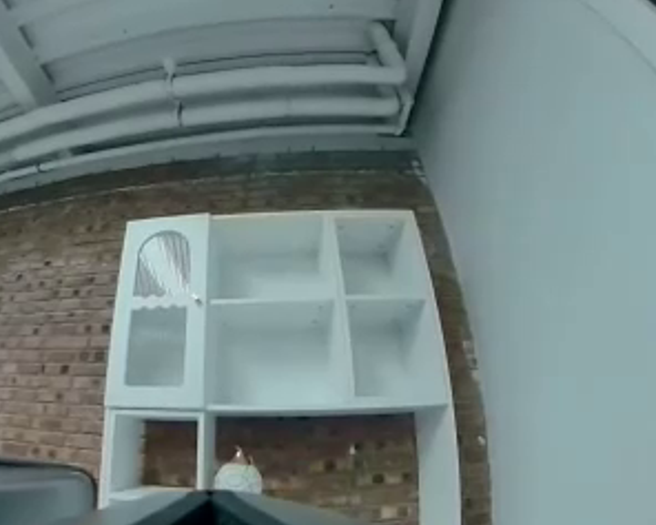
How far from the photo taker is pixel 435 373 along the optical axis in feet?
3.256

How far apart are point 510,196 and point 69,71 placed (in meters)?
2.086

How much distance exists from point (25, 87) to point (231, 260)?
4.563 ft

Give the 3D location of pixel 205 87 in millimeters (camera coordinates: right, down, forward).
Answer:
(-462, -746, 1285)

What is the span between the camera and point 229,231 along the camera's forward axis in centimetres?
117.1

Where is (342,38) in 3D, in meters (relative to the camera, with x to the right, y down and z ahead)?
(0.127, -1.114, 1.623)

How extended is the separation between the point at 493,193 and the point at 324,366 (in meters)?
0.877

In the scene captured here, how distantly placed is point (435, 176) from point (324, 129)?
0.569 m

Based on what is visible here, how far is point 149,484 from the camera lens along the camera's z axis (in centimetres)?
88.6

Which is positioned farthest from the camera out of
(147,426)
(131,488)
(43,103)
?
(43,103)

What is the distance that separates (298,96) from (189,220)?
0.837m

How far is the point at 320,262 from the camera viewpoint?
1.276 m

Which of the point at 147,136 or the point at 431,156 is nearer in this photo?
the point at 147,136

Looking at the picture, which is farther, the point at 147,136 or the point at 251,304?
the point at 147,136

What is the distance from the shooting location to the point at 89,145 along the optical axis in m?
1.468

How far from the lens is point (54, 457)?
0.852m

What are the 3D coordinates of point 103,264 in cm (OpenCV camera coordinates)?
(-100.9, -2.4, 129.9)

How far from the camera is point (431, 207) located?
66.72 inches

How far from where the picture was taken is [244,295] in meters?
1.245

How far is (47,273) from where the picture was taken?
123.1 cm

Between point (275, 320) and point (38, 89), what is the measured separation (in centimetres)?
170.6

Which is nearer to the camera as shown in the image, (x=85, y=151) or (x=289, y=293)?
(x=289, y=293)

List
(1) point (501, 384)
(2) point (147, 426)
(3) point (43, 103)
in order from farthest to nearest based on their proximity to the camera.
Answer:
(3) point (43, 103) → (1) point (501, 384) → (2) point (147, 426)
